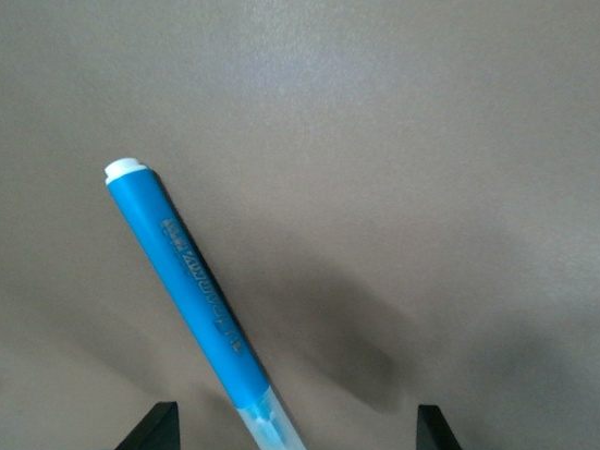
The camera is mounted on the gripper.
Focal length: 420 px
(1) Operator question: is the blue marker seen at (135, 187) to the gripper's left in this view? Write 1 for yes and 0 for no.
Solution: 1
